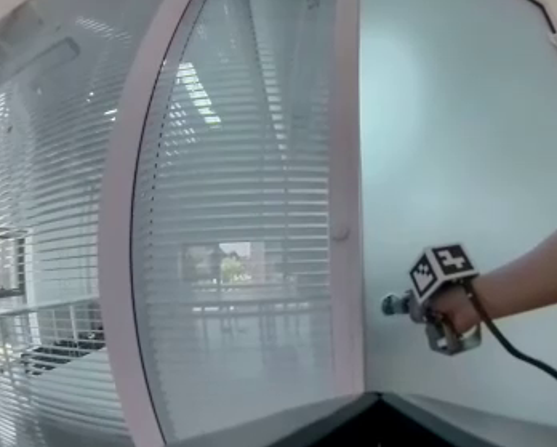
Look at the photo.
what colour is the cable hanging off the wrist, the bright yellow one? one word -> Black
How far away from the viewer does pixel [175, 233] sit? -> 46.0 cm
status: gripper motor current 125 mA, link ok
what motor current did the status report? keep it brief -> 125 mA
depth from camera for pixel [183, 436] -> 39.2 cm
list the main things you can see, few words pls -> Glass panels, blinds, hand, marker cube, cable, knob
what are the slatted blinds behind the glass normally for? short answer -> Blocking light and giving privacy
